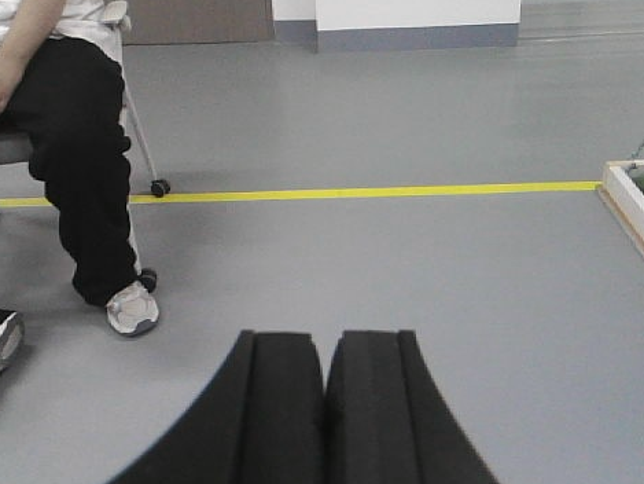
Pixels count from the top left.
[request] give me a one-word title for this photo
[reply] Workspace
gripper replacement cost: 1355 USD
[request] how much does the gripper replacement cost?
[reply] The gripper replacement costs 1355 USD.
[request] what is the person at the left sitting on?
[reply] a chair with casters
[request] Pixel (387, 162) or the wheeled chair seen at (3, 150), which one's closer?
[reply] wheeled chair seen at (3, 150)
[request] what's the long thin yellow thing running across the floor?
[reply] It's a yellow line marked on the floor.
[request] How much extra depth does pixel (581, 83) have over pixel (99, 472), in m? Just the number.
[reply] 1.50
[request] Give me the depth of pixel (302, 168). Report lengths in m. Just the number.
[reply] 2.19
